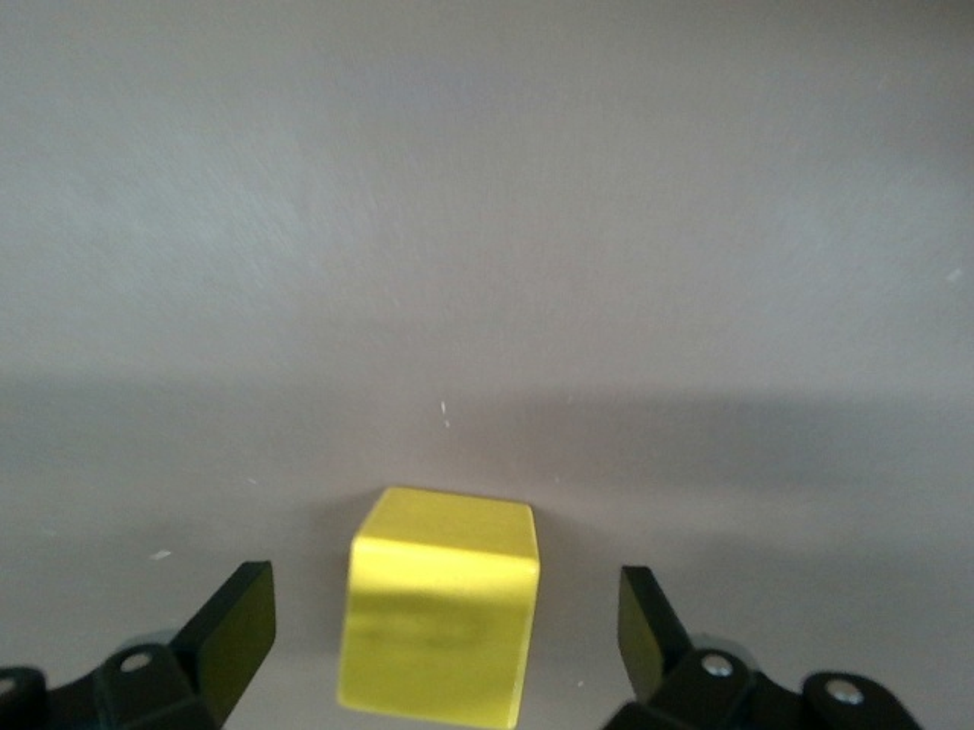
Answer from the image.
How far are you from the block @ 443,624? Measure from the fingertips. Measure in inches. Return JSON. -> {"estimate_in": 0.5}
